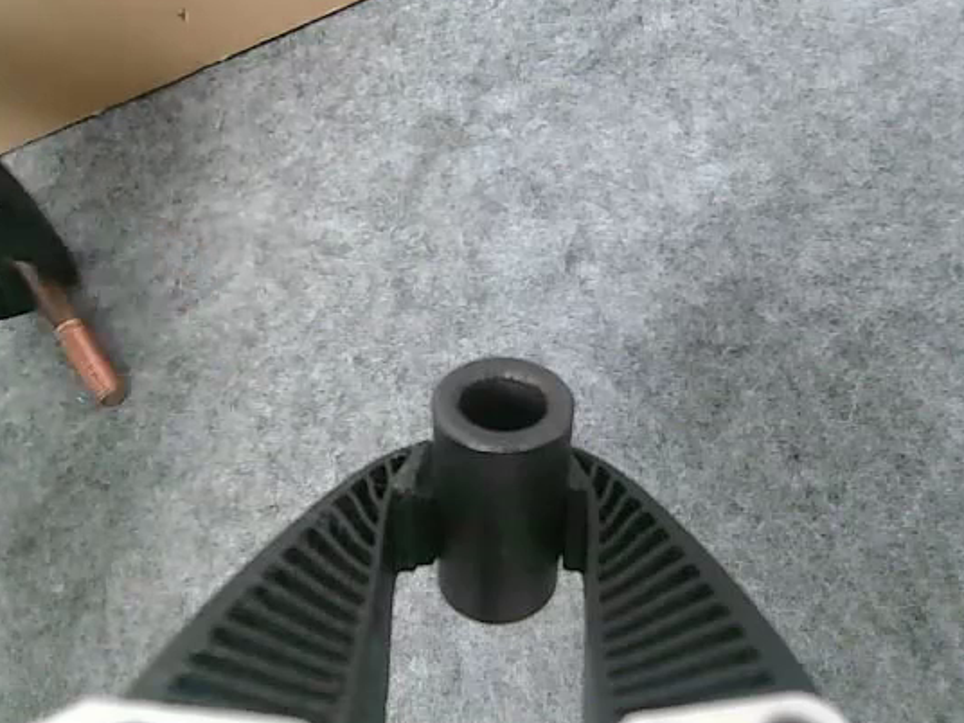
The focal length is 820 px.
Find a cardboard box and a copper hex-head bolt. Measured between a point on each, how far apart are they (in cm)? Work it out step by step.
Cardboard box: pixel (89, 4), depth ≈ 25.1 cm
Copper hex-head bolt: pixel (85, 355), depth ≈ 24.7 cm
Offset across the image ≈ 10.7 cm
Depth offset = 25.1 − 24.7 = 0.4 cm
Total distance = √(offset across the image² + depth offset²) = √(10.7² + 0.4²) = 10.7 cm
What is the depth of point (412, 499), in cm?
11.6
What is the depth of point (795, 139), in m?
0.231
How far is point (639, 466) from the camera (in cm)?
21.1
